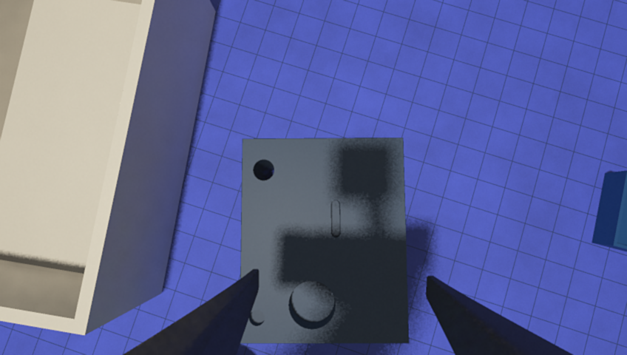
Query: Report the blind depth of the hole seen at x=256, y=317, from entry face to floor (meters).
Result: 0.007 metres.
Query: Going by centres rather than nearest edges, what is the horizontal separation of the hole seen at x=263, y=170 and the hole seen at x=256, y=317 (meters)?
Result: 0.104 metres.
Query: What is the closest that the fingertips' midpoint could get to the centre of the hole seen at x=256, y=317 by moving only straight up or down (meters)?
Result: 0.069 metres.
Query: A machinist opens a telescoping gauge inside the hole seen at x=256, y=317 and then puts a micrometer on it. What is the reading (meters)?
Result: 0.011 metres.
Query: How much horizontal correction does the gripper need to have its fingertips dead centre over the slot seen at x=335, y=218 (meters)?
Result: 0.025 metres.
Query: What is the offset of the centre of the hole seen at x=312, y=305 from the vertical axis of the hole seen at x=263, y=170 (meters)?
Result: 0.102 metres.
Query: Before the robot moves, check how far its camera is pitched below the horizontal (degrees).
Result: 85°.
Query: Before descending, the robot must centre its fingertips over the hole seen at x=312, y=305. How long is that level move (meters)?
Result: 0.038 metres.
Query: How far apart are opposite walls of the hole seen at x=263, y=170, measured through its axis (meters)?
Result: 0.016 metres.
